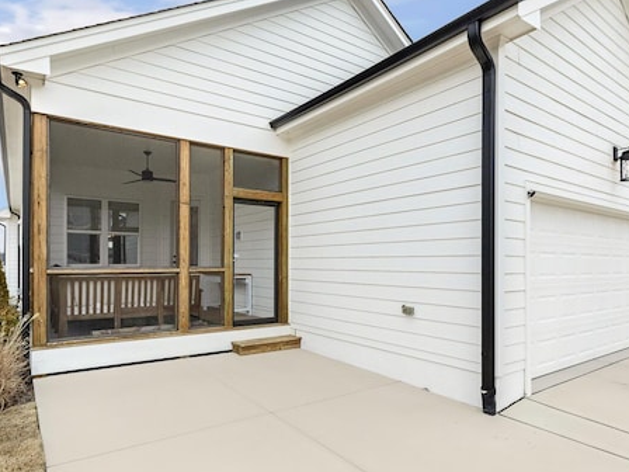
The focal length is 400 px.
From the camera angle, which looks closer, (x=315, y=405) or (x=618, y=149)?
(x=315, y=405)

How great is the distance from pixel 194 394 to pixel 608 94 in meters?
6.28

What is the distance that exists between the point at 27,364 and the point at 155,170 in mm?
4936

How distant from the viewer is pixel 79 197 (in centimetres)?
868

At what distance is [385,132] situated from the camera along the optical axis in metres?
4.87

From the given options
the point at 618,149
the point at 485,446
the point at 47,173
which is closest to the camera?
the point at 485,446

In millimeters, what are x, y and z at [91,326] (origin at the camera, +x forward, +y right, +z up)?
(5748, -3381, -1374)

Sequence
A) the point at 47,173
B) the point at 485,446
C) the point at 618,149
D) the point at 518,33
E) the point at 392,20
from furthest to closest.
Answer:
the point at 392,20
the point at 618,149
the point at 47,173
the point at 518,33
the point at 485,446

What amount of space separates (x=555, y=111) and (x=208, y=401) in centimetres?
471

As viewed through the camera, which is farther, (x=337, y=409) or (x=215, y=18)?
(x=215, y=18)

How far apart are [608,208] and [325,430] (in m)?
4.75

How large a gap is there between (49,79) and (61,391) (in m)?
3.61

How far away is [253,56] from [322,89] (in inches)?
54.5

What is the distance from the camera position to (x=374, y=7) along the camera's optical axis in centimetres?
786

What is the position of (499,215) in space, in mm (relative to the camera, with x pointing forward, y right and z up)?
(3670, 1641, 178)

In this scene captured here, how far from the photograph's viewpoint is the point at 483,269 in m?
3.67

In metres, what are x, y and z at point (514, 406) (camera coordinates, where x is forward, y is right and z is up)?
(3.72, 1.82, -1.57)

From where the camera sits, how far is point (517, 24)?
11.5 ft

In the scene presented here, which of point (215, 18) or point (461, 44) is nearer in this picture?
point (461, 44)

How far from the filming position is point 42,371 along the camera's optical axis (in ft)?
14.4

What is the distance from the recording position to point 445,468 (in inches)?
103

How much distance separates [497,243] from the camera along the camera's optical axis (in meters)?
3.65

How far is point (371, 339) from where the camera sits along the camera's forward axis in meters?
4.93
